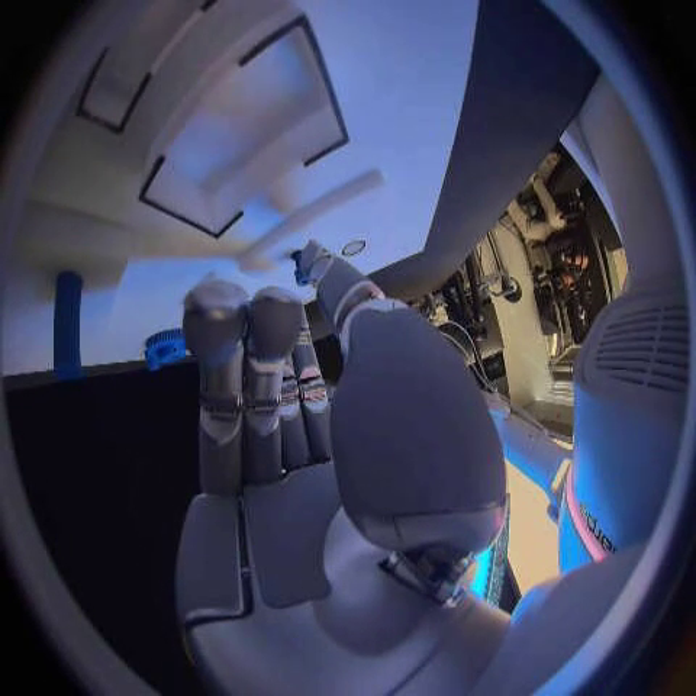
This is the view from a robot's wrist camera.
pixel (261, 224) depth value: 102 millimetres
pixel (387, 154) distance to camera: 87 millimetres
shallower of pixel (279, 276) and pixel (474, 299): Pixel (279, 276)
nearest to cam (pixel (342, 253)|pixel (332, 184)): Pixel (332, 184)
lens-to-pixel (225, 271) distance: 128 millimetres
